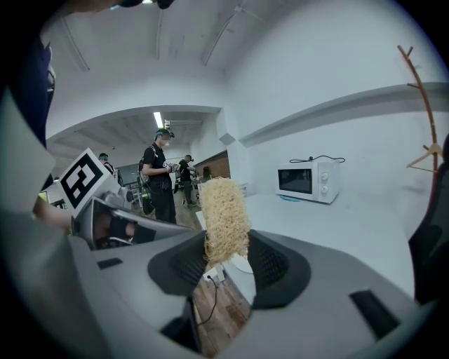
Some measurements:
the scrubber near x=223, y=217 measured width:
4.5 cm
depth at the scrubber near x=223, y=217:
10.2 cm
